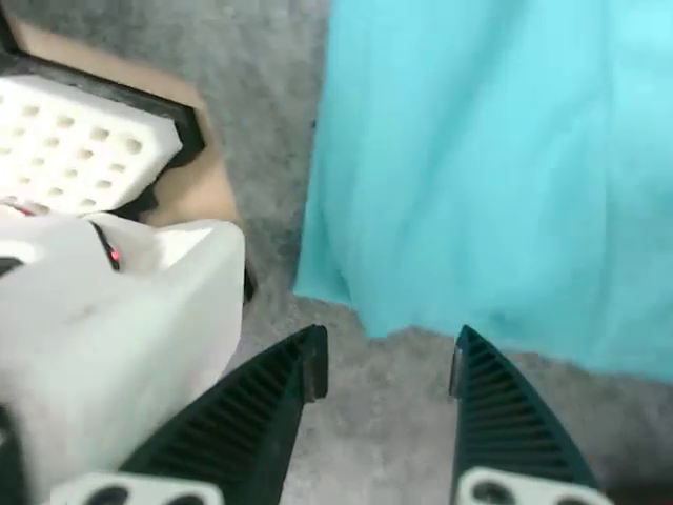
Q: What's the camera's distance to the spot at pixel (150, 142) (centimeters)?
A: 13.8 centimeters.
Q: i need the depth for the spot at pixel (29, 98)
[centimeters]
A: About 13.4 centimeters.
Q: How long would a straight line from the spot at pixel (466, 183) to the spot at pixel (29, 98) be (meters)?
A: 0.129 meters or so.
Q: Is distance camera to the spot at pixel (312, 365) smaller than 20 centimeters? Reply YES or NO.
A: YES
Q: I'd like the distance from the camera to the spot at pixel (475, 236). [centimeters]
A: Estimated at 15.2 centimeters.
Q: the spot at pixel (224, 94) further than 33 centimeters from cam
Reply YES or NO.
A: NO
